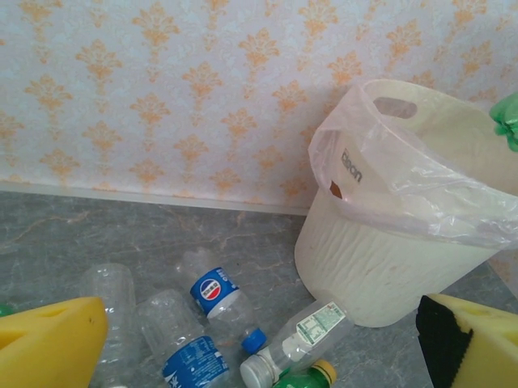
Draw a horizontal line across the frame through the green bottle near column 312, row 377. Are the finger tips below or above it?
Above.
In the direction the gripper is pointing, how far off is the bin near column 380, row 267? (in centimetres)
25.1 centimetres.
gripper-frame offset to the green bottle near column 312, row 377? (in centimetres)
6.5 centimetres right, 29.3 centimetres down and 17.9 centimetres forward.
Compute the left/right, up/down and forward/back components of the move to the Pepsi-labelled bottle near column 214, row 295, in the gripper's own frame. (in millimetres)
57 millimetres left, 224 millimetres down and 243 millimetres forward.
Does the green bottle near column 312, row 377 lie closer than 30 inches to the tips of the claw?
Yep.
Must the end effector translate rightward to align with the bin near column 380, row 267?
Yep.
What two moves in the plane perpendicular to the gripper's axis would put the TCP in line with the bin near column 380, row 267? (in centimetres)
15.2 centimetres right and 18.4 centimetres down.
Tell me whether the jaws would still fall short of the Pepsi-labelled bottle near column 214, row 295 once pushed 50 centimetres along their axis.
Nope.
